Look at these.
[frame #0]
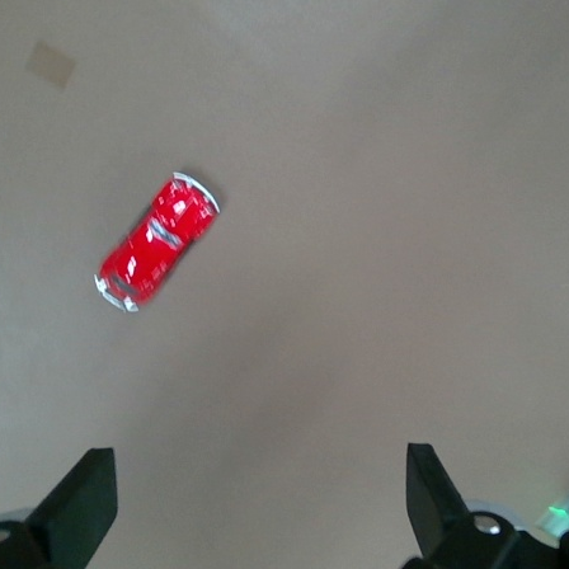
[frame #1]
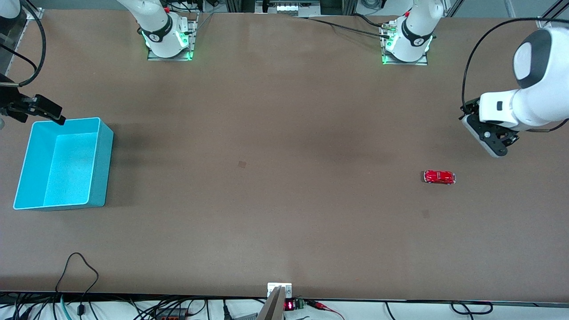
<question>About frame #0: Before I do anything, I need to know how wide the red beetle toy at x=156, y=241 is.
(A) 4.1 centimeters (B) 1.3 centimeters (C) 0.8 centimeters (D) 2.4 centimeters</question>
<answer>A</answer>
